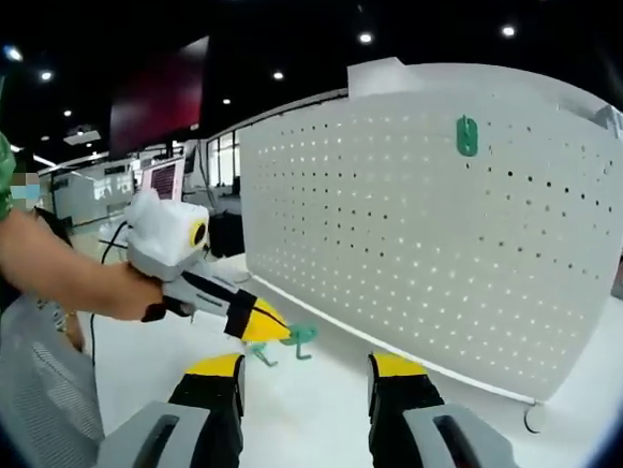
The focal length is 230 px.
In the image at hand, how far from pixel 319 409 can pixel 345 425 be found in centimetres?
4.0

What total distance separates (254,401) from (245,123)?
5.954 m

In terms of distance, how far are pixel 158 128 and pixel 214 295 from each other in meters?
0.708

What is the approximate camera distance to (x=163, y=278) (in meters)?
0.163

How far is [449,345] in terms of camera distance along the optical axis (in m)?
0.241

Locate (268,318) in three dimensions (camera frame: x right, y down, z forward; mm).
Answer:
(-42, 82, 208)

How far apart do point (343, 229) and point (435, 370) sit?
0.263 meters

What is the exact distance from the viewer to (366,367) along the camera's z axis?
0.921ft

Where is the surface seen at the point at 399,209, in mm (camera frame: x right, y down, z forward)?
(111, -32, 272)

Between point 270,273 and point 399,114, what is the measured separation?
1.341 feet

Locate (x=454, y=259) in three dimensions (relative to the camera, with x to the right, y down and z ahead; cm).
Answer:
(17.0, 2.7, 23.0)

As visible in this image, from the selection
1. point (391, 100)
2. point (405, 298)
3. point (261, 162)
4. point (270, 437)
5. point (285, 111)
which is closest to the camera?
point (270, 437)

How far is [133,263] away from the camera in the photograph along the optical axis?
16.0cm

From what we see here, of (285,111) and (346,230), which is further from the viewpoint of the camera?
(285,111)

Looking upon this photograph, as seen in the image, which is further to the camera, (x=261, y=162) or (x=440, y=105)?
(x=261, y=162)

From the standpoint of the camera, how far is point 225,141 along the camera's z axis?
553.6 centimetres

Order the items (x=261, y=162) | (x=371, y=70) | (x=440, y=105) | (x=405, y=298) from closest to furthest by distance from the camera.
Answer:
(x=440, y=105) < (x=405, y=298) < (x=261, y=162) < (x=371, y=70)

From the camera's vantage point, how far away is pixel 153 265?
0.159 m

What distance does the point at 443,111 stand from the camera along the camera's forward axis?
0.201 meters

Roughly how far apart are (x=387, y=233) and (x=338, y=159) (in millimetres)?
129

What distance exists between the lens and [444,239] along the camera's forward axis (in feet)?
0.775

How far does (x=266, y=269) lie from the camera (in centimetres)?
51.5

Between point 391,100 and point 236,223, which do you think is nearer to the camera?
point 391,100
